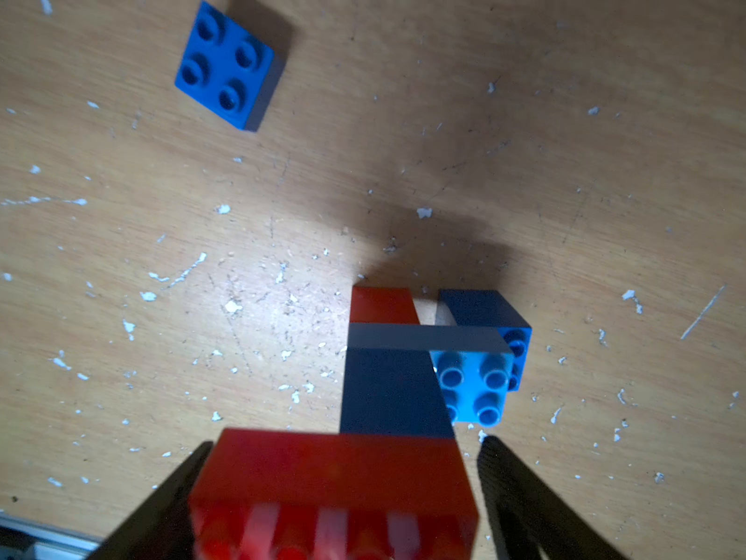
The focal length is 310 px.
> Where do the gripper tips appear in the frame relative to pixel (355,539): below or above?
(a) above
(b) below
(a)
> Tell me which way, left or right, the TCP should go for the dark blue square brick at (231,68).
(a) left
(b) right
(a)
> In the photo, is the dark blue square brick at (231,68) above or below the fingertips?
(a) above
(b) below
(a)
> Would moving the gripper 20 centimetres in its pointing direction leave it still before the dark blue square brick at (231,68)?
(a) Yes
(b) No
(b)
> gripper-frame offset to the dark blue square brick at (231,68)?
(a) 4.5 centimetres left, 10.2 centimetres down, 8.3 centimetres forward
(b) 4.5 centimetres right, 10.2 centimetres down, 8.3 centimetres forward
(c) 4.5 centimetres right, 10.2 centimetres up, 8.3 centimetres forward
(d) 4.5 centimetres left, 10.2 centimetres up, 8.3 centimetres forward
(d)
